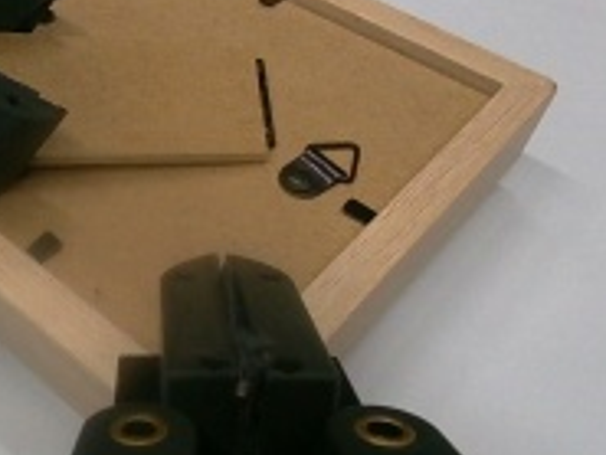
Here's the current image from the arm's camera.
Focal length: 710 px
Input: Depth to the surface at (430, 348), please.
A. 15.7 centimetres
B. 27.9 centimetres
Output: A.
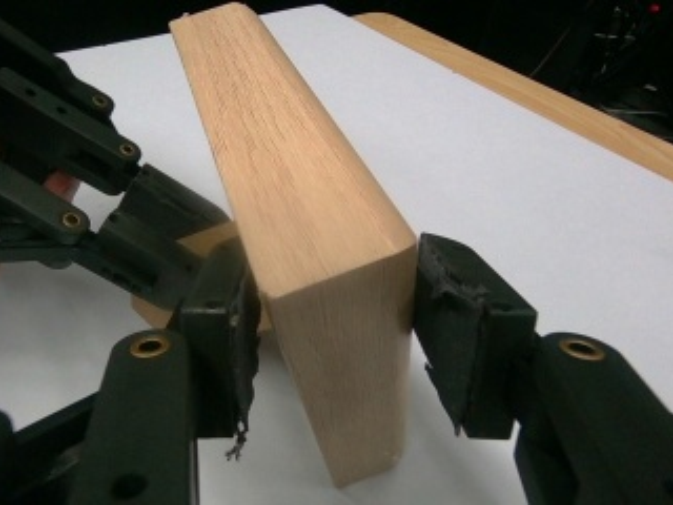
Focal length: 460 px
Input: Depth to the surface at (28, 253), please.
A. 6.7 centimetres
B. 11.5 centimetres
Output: B.
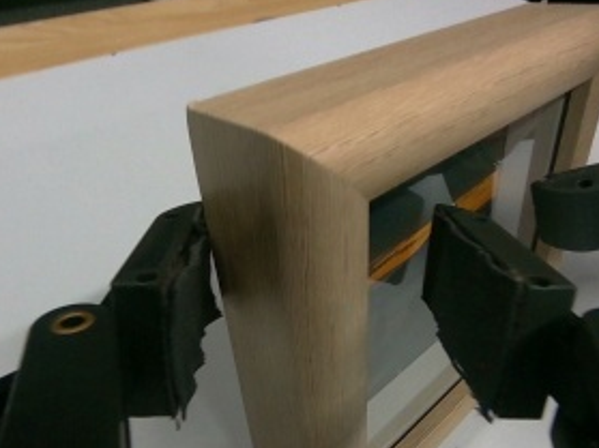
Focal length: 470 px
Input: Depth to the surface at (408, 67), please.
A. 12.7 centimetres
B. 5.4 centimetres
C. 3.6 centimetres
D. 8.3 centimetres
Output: D.
